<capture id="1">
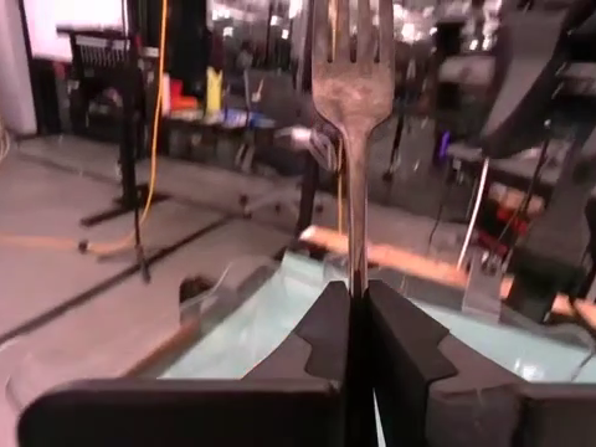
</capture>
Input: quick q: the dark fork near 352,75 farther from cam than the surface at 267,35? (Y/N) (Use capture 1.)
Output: N.
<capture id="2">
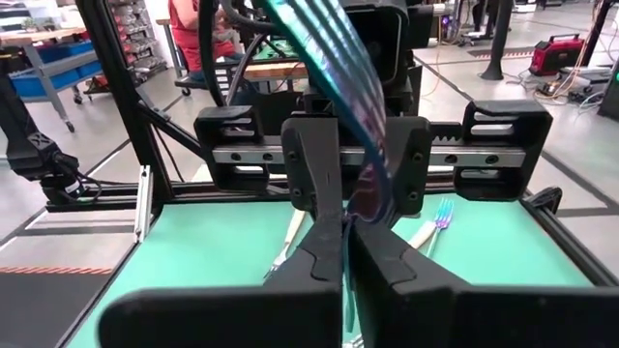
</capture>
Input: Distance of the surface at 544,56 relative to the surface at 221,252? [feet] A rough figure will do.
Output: 16 feet.
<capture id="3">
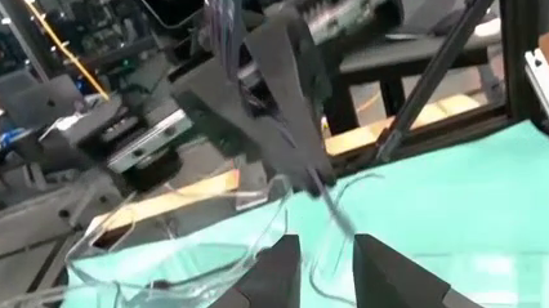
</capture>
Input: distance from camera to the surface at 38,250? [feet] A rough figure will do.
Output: 9 feet.
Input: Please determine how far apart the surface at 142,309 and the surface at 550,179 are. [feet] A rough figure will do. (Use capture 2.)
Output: 9 feet.
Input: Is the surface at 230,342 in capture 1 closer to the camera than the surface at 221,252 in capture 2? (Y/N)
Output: Y.
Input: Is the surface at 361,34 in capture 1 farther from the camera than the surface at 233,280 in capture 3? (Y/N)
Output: N.
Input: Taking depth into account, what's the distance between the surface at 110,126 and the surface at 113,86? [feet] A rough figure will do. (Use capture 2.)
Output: 11 feet.
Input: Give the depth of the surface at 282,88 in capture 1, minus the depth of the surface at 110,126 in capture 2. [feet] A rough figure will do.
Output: -3 feet.
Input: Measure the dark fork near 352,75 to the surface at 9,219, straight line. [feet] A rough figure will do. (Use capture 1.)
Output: 10 feet.
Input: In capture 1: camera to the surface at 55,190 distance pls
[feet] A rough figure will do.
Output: 10 feet.
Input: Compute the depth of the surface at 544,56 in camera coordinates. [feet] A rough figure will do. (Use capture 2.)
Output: 13 feet.
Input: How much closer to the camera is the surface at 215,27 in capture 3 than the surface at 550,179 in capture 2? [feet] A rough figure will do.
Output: 7 feet.
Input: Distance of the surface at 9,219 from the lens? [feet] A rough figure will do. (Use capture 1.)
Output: 9 feet.
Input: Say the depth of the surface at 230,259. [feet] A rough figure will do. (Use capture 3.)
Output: 2 feet.
